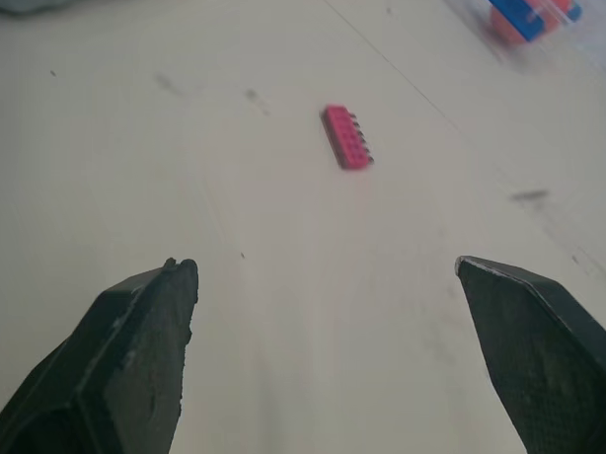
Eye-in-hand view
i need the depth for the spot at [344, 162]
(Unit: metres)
0.23
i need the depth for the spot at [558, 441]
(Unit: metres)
0.06
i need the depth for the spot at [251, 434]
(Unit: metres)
0.14
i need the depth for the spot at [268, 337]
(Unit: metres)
0.16
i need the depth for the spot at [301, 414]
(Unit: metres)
0.15
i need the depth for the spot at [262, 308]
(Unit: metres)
0.17
